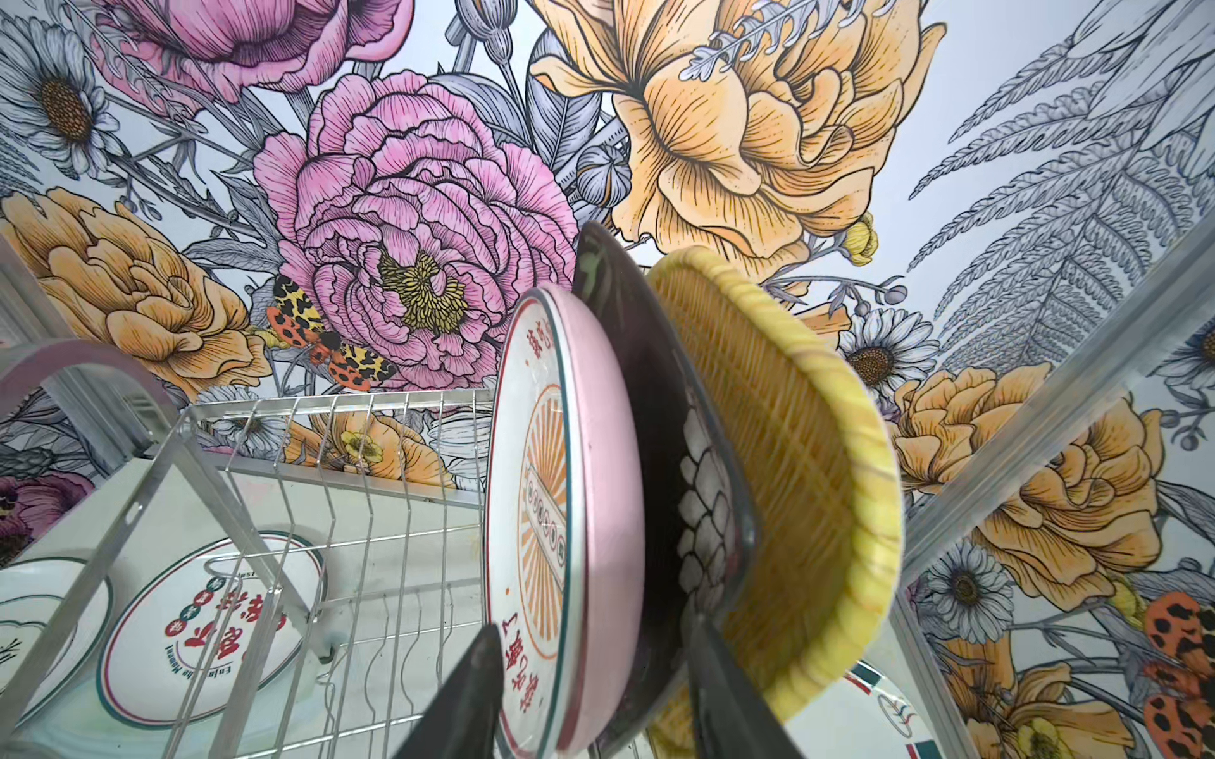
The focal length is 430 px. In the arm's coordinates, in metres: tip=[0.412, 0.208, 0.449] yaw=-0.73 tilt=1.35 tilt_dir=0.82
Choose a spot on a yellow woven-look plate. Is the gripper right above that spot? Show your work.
Yellow woven-look plate: at (803, 425)
Spot straight below the gripper: (577, 717)
Offset right in the picture ~ 0.060 m
Offset up in the picture ~ 0.055 m
Picture right, in the arm's axes = (cos(yaw), sin(yaw)) = (cos(-0.73), sin(-0.73)) = (0.745, -0.667)
Picture up, in the arm's axes = (-sin(yaw), cos(yaw)) = (0.667, 0.745)
Move = offset right * picture right + offset up * picture up = 0.060 * (0.745, -0.667) + 0.055 * (0.667, 0.745) = (0.081, 0.001) m
New position = tip + move = (0.412, 0.208) + (0.081, 0.001) = (0.493, 0.209) m
Distance to move = sqrt(0.081**2 + 0.001**2) = 0.081 m
Lined up (within 0.02 m)? 0.081 >= 0.02, so no
